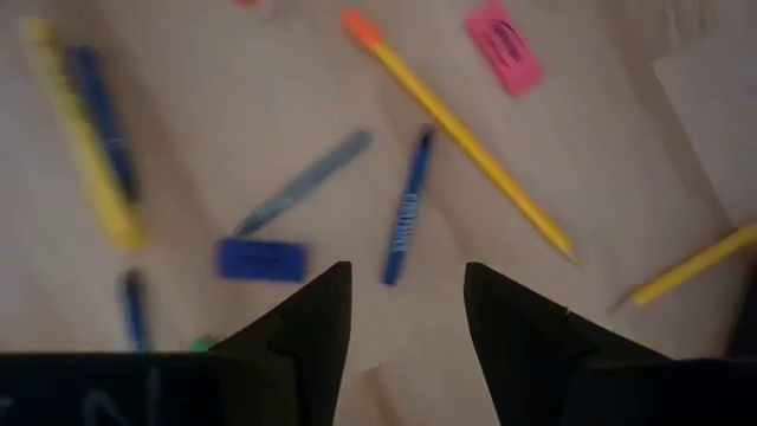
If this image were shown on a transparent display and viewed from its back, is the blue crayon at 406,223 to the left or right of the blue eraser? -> Left
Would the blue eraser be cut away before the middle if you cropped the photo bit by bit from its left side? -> Yes
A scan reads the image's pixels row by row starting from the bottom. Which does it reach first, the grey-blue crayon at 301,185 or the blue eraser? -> The blue eraser
